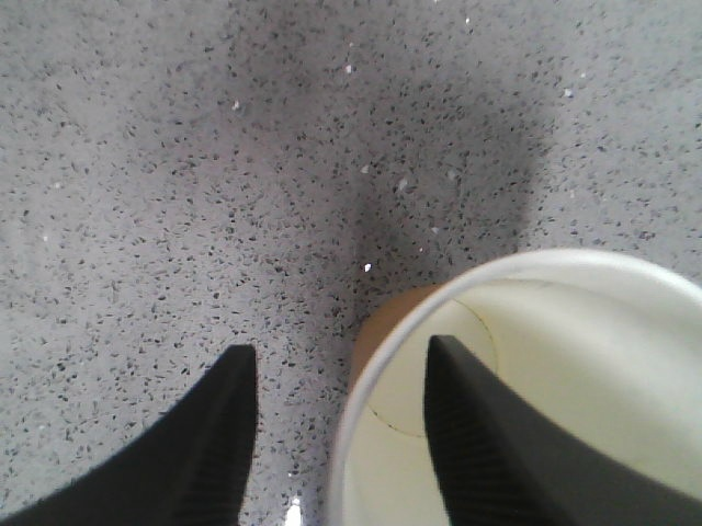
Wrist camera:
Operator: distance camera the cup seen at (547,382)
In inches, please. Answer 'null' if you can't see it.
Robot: ~7.0 in
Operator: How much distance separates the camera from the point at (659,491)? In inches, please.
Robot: ~2.6 in
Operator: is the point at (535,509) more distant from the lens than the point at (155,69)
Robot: Nope
